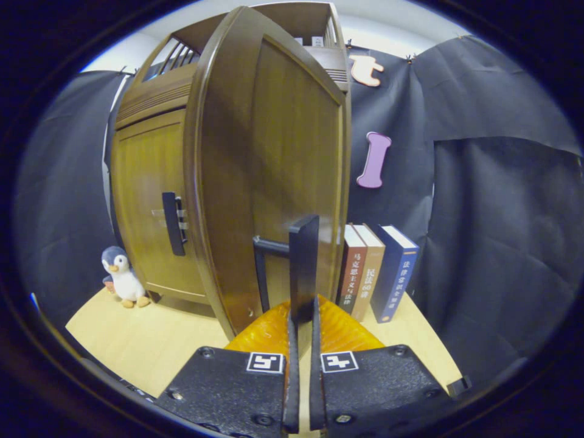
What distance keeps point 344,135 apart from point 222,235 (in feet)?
0.92

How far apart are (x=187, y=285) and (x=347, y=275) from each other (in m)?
0.40

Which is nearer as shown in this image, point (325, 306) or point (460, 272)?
point (325, 306)

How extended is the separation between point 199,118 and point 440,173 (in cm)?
104.0

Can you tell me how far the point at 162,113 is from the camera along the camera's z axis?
283mm

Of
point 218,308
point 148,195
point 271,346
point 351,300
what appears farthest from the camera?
point 351,300

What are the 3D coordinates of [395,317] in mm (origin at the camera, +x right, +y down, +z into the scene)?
(302, 332, 445)

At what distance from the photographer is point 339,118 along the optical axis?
27.5 cm

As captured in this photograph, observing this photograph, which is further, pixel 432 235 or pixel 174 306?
pixel 432 235

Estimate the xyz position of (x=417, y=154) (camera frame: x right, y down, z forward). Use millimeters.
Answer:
(636, -382, 798)

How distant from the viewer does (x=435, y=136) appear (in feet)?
2.22

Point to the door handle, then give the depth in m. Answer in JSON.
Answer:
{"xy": [304, 267], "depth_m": 0.108}

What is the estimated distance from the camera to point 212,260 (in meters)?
0.11

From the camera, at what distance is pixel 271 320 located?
107mm

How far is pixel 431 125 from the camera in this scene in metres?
0.69

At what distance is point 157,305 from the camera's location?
48.2 centimetres

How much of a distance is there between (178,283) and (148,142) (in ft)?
1.29

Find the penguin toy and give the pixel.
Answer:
[120, 277]

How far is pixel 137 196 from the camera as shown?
34.3cm
